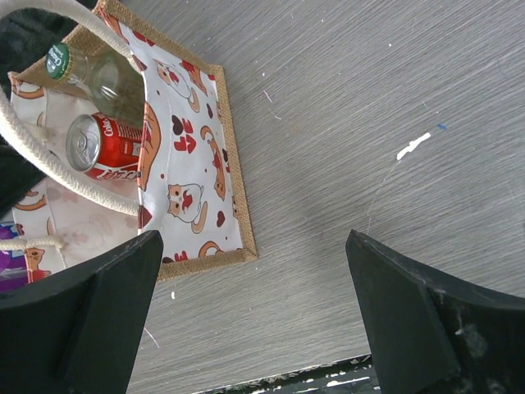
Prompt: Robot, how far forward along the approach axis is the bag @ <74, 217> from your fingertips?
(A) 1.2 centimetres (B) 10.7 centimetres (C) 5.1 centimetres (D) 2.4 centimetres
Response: B

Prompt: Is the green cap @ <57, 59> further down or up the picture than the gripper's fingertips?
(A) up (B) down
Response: A

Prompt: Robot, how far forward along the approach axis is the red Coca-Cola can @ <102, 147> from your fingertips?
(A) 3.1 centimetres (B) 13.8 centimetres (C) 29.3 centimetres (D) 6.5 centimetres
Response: B

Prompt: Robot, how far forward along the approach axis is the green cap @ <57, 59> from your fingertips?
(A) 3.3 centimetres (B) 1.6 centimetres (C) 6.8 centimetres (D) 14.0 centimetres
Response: D

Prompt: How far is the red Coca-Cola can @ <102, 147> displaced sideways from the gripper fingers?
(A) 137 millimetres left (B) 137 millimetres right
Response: A

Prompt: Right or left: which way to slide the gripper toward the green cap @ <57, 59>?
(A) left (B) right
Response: A

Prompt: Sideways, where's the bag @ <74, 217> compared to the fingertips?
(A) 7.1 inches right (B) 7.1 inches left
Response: B

